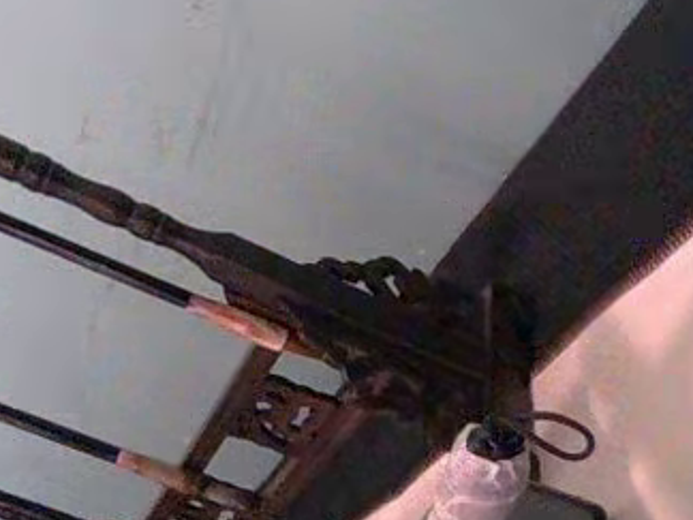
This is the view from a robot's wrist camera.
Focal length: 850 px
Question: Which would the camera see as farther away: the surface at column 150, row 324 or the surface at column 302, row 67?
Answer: the surface at column 150, row 324

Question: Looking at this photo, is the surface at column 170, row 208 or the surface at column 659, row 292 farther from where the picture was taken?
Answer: the surface at column 170, row 208

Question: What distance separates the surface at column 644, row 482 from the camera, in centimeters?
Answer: roughly 24.5 centimetres

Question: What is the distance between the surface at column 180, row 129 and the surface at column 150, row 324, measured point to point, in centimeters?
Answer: roughly 17.8 centimetres

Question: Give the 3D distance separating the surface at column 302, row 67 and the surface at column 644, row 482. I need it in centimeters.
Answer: roughly 27.9 centimetres

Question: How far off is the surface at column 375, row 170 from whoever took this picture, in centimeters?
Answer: roughly 48.0 centimetres

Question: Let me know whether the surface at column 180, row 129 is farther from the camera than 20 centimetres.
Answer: yep

